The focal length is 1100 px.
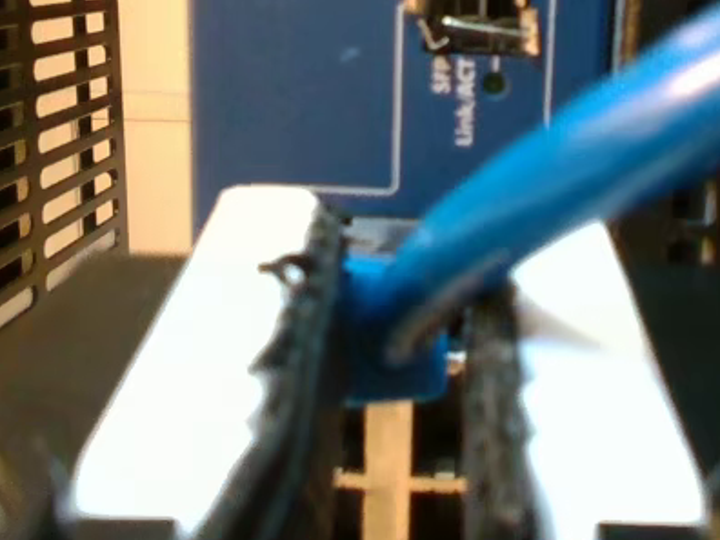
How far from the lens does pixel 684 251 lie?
0.347ft

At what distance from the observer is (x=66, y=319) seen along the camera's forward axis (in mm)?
85

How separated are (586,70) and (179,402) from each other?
5.7cm

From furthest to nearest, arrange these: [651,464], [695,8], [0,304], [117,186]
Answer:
1. [117,186]
2. [0,304]
3. [695,8]
4. [651,464]

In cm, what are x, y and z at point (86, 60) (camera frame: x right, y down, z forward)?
(-11.8, -9.1, 48.6)

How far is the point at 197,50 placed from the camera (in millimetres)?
116

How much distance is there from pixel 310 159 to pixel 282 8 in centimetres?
1.6

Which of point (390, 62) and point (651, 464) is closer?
point (651, 464)

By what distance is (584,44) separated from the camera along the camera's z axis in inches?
4.30

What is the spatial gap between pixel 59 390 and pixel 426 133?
0.05 metres

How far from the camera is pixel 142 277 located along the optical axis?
0.297 feet

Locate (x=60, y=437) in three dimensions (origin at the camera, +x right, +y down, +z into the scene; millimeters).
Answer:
(-19, 10, 72)

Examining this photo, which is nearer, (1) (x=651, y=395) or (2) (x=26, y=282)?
(1) (x=651, y=395)

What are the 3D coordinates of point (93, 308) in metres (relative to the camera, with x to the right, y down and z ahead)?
(-0.020, 0.003, 0.086)

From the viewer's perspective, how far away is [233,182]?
0.12 m

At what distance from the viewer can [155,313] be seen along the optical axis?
85mm

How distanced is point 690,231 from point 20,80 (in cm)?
35.7

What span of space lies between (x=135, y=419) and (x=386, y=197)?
0.05m

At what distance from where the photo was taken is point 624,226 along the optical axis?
4.12 inches

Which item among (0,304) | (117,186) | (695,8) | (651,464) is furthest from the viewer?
(117,186)

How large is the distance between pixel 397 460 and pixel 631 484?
2.42 inches

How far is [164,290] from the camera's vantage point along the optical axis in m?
0.09

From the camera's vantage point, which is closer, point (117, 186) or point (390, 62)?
point (390, 62)
